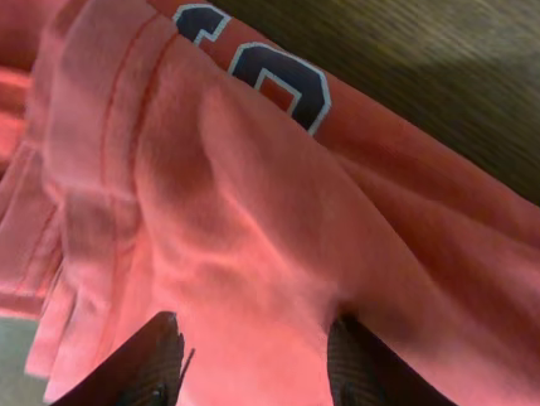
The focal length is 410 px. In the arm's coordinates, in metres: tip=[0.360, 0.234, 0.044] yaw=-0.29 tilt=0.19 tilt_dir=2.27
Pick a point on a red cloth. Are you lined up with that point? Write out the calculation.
Red cloth: at (176, 204)
Where the gripper would land: (260, 304)
Error right in the picture: about -0.020 m
Error up in the picture: about 0.028 m
Picture right, in the arm's axes = (cos(yaw), sin(yaw)) = (cos(-0.29), sin(-0.29)) = (0.958, -0.286)
Picture up, in the arm's axes = (-sin(yaw), cos(yaw)) = (0.286, 0.958)
Move = error right * picture right + error up * picture up = -0.020 * (0.958, -0.286) + 0.028 * (0.286, 0.958) = (-0.011, 0.033) m
Goal = tip + move = (0.360, 0.234) + (-0.011, 0.033) = (0.349, 0.267) m
Length of the move = sqrt((-0.011)^2 + 0.033^2) = 0.035 m
Lined up (within 0.02 m)? 0.035 >= 0.02, so no
